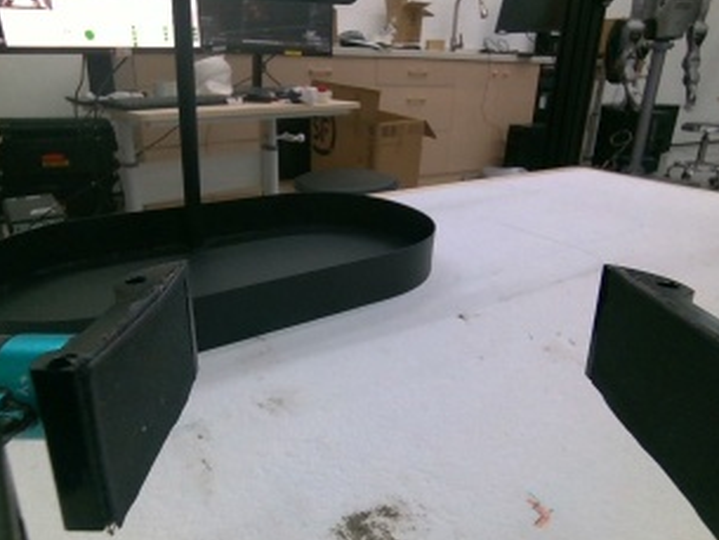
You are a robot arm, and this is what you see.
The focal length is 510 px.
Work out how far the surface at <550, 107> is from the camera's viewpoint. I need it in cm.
It's 149 cm away.
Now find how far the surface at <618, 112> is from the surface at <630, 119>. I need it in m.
~0.09 m
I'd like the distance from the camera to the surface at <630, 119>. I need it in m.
That's 3.53 m.
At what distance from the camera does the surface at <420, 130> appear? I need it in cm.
Roughly 238 cm from the viewpoint.
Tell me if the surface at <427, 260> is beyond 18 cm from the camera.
yep
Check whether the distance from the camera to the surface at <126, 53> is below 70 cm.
nope
